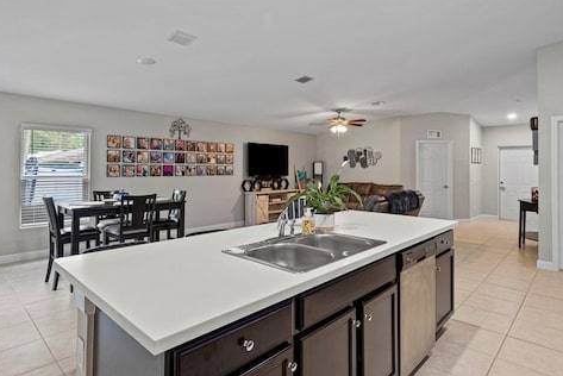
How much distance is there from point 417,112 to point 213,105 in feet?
15.1

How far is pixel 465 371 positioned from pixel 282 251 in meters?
1.44

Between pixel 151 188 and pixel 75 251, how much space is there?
278cm

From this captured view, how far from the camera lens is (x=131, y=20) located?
105 inches

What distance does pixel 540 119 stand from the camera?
159 inches

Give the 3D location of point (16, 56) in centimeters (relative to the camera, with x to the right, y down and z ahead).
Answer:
(-272, -135, 328)

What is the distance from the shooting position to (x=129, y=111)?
591 cm

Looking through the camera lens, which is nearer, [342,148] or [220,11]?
[220,11]

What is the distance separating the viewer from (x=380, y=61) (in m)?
3.90

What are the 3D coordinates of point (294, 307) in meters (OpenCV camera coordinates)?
(0.05, 0.43, 1.21)

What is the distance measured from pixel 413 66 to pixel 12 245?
6.05 m

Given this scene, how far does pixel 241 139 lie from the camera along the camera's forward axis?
25.8 feet

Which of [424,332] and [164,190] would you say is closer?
[424,332]

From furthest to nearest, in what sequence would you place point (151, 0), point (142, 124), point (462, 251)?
1. point (142, 124)
2. point (462, 251)
3. point (151, 0)

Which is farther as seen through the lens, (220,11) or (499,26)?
(499,26)

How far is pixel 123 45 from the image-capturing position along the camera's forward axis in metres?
3.14

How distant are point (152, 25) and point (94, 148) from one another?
346 centimetres

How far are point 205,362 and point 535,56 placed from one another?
16.6 ft

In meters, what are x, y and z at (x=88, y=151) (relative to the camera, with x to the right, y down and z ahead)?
(-3.19, -0.61, 5.38)

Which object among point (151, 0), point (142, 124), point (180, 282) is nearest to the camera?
point (180, 282)

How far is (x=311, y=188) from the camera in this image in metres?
2.21

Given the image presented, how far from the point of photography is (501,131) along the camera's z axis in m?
8.58

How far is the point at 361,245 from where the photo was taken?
1.79 metres
